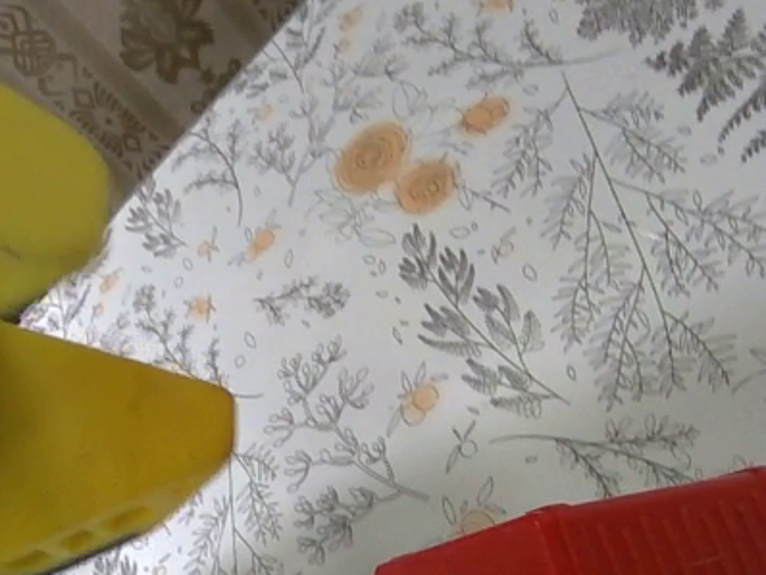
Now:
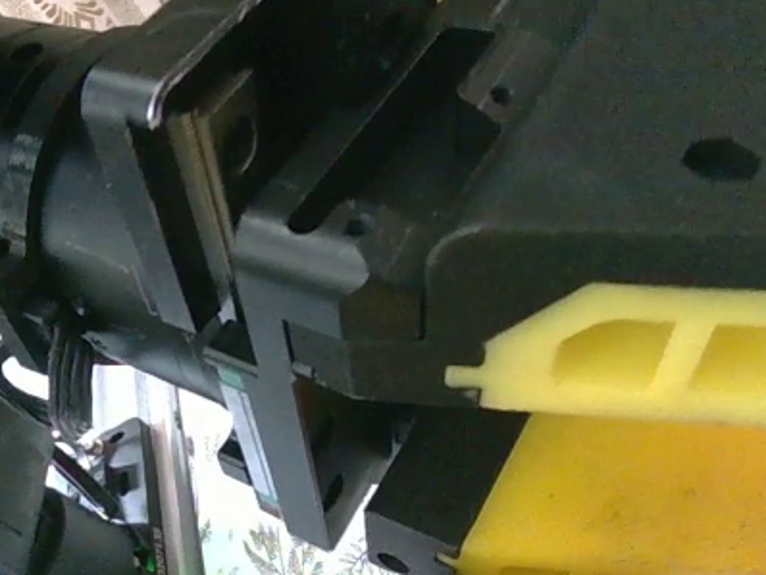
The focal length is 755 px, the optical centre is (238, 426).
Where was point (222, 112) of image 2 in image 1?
moved
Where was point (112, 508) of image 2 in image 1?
out of view
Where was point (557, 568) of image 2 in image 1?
moved
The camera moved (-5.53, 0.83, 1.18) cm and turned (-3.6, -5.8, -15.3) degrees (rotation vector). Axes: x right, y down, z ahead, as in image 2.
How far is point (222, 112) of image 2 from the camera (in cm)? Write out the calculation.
Same point in image 1: it moved, so can't triangulate
Depth by eye ≈ 7.4 cm
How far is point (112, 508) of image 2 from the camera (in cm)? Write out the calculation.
Same point in image 1: out of view, so can't triangulate
Depth by eye ≈ 40.0 cm
